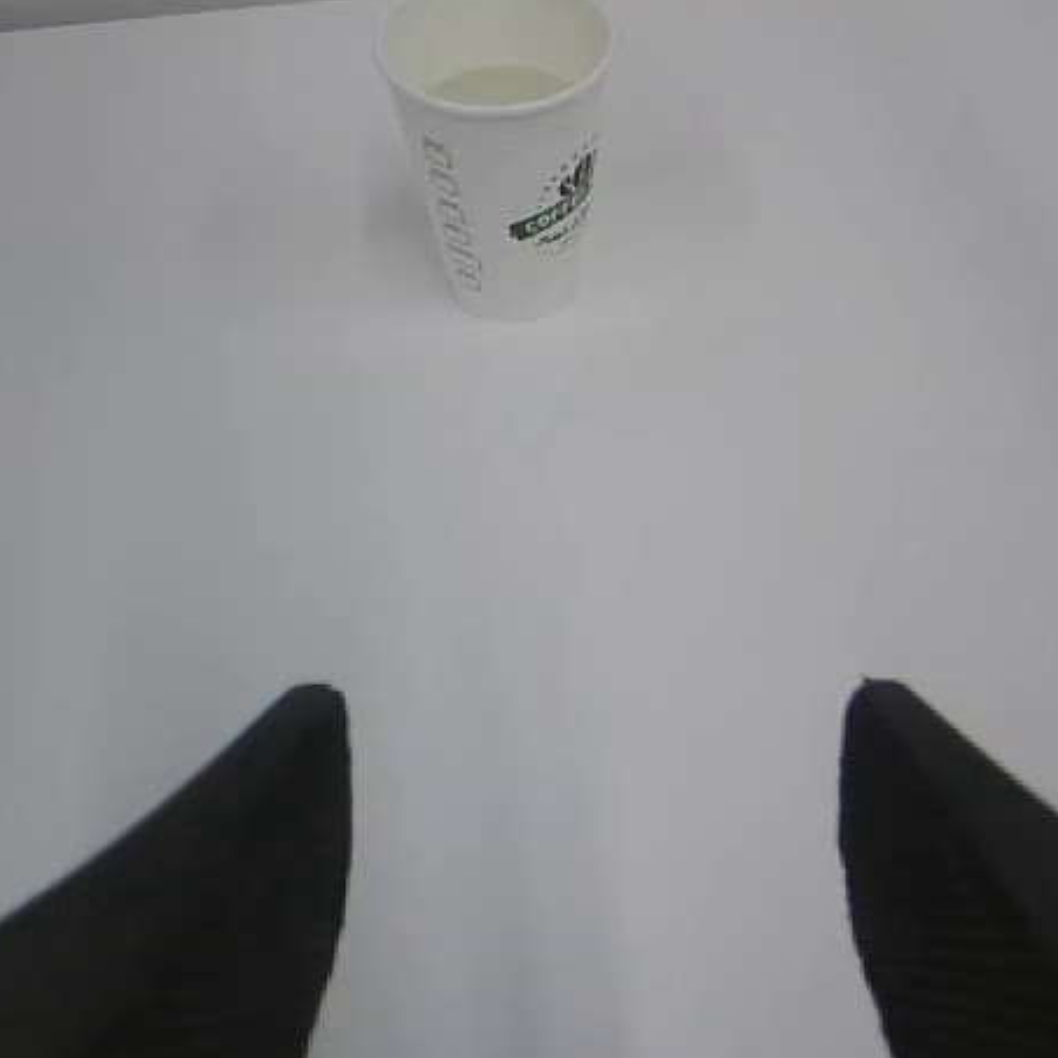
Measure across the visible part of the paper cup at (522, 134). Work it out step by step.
True size ≈ 7.1 cm
Edge pixels: (419, 169), (598, 110)
Apparent size = √((598 - 419)² + (169 - 110)²) = 188 px
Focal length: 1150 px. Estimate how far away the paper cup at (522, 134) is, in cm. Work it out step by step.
Distance from the camera = focal length · true size / apparent size = 1150 · 7.1 / 188 = 43.4 cm
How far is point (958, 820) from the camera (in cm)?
8.9
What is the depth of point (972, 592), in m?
0.405
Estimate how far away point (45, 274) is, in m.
0.510
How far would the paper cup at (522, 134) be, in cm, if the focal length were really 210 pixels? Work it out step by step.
Distance from the camera = focal length · true size / apparent size = 210 · 7.1 / 188 = 7.9 cm
